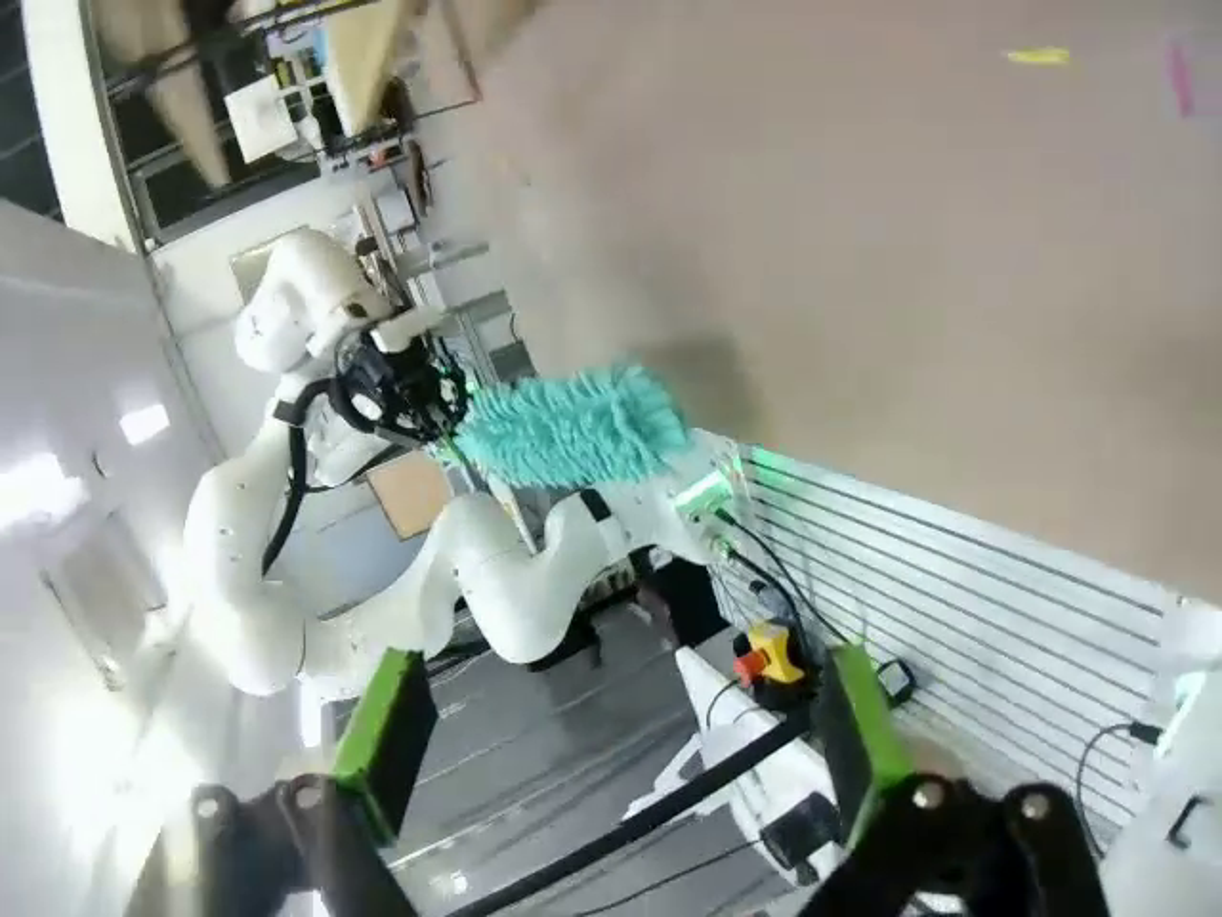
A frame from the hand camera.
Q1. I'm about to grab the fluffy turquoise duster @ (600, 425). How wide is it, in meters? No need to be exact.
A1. approximately 0.09 m

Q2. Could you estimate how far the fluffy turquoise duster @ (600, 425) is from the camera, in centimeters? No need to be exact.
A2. approximately 55 cm

